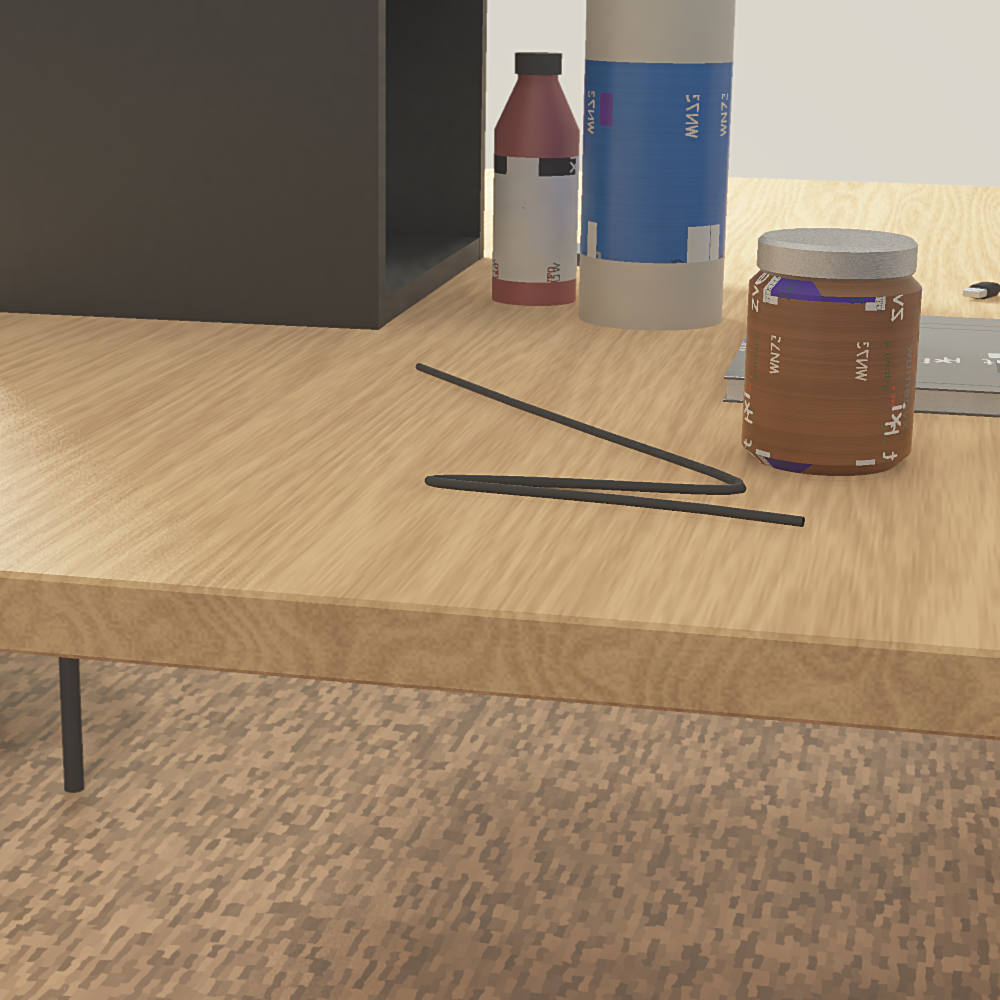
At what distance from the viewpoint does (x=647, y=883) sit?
2540mm

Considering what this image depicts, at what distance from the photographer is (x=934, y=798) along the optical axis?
2818 mm

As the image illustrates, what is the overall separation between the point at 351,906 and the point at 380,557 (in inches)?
71.62

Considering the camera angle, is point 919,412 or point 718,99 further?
point 718,99

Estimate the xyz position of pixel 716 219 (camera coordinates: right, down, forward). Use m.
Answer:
(0.128, -0.166, 1.186)

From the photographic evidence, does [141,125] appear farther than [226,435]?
Yes

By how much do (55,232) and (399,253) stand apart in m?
0.266

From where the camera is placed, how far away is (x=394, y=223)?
4.833ft

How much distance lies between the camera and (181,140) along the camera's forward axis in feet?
3.828

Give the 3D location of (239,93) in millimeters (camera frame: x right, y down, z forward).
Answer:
(-150, -234, 1154)

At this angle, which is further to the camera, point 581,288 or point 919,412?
point 581,288

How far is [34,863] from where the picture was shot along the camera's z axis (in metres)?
2.571

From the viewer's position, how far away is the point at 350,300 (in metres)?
1.172

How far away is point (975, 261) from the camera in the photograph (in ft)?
4.920

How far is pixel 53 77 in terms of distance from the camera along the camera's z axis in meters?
1.171

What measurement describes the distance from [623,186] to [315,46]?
0.195 metres

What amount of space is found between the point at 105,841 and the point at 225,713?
0.486 meters
